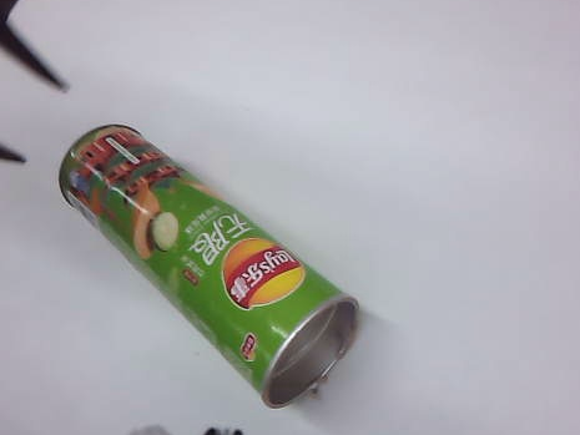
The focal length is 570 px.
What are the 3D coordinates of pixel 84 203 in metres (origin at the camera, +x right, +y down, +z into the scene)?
(-0.131, -0.009, 0.358)

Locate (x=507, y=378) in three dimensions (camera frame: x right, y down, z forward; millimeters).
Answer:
(110, 82, 293)

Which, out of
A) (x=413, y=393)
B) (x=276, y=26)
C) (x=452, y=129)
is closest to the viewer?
(x=413, y=393)

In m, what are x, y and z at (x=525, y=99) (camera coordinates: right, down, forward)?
(0.144, -0.073, 0.353)

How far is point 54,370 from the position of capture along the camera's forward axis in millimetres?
388

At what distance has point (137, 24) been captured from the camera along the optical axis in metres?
0.510

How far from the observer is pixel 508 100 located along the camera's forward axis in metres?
0.356

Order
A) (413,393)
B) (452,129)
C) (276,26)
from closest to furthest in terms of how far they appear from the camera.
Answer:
(413,393)
(452,129)
(276,26)

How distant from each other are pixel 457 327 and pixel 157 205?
17.9 cm

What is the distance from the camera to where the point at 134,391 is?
0.360 metres

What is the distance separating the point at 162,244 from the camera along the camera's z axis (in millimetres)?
307

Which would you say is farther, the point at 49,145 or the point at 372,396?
the point at 49,145

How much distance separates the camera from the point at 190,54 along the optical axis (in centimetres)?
47.1

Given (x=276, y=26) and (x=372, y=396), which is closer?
(x=372, y=396)

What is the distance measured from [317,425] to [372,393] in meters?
0.035

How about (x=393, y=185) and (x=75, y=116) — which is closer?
(x=393, y=185)

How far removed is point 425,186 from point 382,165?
33mm

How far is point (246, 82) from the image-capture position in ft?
1.436

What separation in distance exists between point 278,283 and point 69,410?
199 millimetres

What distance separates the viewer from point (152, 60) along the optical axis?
48.4 centimetres

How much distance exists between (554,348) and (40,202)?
0.385 metres

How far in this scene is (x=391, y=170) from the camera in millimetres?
364

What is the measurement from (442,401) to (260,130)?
22.2 centimetres
